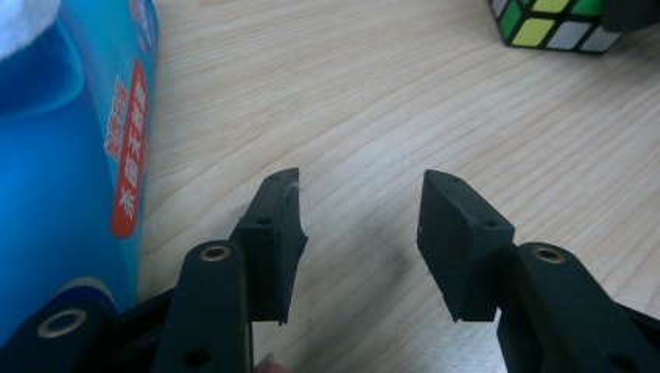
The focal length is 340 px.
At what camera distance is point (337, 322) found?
4.01 inches

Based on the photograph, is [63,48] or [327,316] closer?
[63,48]

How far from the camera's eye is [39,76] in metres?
0.069

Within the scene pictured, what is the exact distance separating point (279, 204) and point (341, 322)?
0.046 m

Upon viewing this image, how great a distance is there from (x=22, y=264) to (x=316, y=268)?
72mm

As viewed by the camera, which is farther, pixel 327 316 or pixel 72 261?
pixel 327 316

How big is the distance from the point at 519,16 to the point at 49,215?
201mm

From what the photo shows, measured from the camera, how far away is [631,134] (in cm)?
15.2

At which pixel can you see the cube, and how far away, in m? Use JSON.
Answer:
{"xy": [558, 24], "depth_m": 0.165}

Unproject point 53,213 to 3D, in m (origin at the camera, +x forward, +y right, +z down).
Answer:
(0.066, -0.055, 0.005)

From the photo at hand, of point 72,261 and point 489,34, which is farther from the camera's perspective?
point 489,34

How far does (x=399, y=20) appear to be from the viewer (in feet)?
0.595

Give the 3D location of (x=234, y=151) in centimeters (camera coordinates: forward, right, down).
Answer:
(13.0, -3.7, -1.4)

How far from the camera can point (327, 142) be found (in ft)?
0.445

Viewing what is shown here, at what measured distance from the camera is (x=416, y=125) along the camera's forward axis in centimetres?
14.4

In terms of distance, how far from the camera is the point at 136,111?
10.5 cm

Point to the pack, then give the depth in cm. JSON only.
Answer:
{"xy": [63, 156], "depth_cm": 7.0}

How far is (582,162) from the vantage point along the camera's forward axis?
0.463 ft
